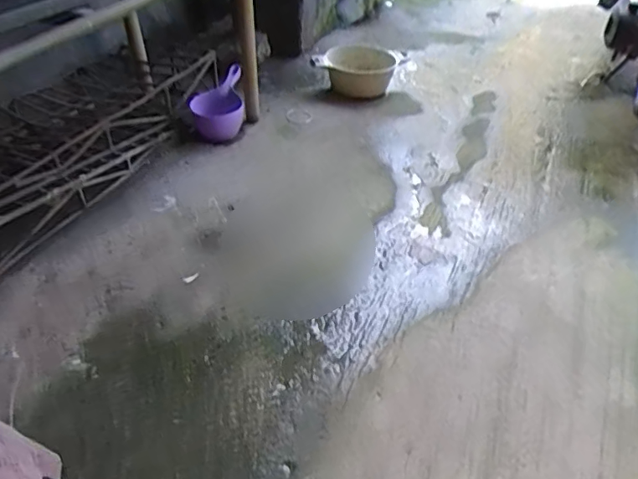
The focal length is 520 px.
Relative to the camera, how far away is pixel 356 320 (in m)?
1.038

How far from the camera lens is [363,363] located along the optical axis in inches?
37.90

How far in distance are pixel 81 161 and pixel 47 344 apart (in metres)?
0.546

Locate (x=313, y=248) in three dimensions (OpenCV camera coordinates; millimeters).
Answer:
(-13, 21, 1221)

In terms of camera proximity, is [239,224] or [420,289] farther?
[239,224]

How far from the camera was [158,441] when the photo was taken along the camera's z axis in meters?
0.818

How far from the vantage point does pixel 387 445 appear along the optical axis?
32.78 inches

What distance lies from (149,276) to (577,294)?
90.5 centimetres

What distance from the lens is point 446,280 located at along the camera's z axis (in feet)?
3.716

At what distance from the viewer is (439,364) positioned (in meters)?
0.954

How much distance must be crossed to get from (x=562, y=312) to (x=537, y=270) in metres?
0.130

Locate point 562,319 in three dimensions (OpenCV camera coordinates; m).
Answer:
(0.487, 0.160, 1.042)

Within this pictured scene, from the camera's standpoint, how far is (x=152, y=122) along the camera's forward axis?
148.9 cm

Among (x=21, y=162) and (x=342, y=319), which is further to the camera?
(x=21, y=162)

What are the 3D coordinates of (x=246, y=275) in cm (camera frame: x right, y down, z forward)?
(-15.9, 7.8, 114.1)

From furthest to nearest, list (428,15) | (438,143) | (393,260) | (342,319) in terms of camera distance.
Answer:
(428,15) → (438,143) → (393,260) → (342,319)

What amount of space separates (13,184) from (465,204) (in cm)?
106.9

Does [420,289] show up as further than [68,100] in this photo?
No

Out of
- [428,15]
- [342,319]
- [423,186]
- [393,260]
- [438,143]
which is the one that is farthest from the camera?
[428,15]

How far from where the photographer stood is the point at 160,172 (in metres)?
1.449

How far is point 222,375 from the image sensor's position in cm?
92.2

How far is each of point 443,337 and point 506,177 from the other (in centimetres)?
65.0

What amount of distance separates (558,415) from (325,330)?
433mm
